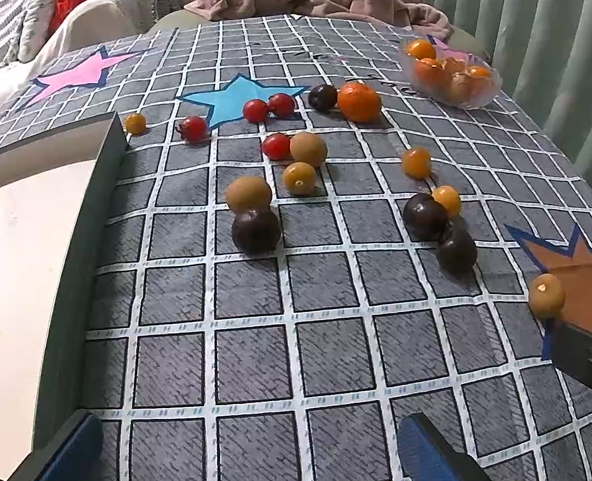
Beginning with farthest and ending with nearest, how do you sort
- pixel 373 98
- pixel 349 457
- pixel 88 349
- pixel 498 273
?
1. pixel 373 98
2. pixel 498 273
3. pixel 88 349
4. pixel 349 457

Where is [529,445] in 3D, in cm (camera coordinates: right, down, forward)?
(12.1, 9.1, 12.6)

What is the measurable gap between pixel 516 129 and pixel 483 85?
0.230 feet

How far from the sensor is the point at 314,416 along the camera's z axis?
0.138 m

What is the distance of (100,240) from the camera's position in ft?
0.646

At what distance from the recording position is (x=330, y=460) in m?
0.125

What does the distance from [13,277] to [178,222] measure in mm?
117

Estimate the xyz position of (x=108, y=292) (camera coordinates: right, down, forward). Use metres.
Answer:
(-0.102, 0.025, 0.173)

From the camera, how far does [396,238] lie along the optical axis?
8.30 inches

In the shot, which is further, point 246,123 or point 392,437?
point 246,123

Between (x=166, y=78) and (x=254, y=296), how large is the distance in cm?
32.7

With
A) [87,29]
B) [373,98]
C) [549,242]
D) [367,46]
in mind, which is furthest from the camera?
[87,29]

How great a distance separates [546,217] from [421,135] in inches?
5.13

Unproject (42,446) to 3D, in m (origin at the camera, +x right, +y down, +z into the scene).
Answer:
(-0.095, 0.074, 0.091)

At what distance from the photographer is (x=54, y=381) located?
11.5 cm

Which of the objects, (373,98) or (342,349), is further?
(373,98)

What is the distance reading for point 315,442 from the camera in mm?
130

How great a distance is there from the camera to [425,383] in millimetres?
150

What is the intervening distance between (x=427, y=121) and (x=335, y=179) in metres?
0.150

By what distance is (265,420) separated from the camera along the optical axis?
0.442 ft

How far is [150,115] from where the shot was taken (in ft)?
1.014

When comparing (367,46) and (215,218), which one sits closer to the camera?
(215,218)

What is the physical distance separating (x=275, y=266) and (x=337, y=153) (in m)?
0.120
